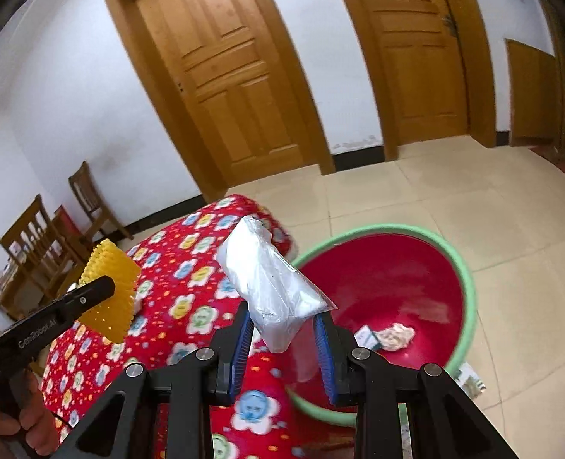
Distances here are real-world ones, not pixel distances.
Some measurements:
<question>Say how far pixel (432,204) is from pixel (214,158).</question>
<answer>around 1546mm</answer>
<question>Tell which is farther away: pixel (212,402) or pixel (165,267).</question>
<answer>pixel (165,267)</answer>
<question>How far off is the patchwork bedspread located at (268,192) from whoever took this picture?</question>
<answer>not in the image</answer>
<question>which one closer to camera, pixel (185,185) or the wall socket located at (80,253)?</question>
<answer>no wall socket visible</answer>
<question>Give a pixel on a red basin, and its distance along the optical axis in millimetres.</question>
<answer>(387,284), 339mm</answer>
